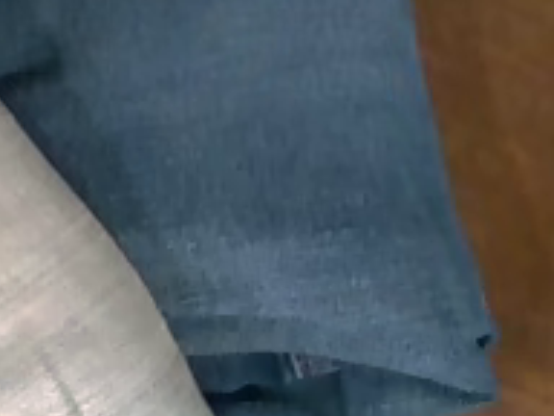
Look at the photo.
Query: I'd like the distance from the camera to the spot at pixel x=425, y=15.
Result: 13.2 inches
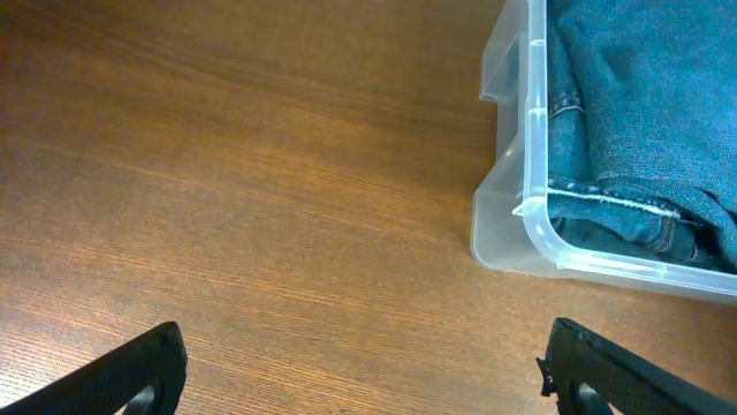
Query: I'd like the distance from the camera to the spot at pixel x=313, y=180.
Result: 13.0 inches
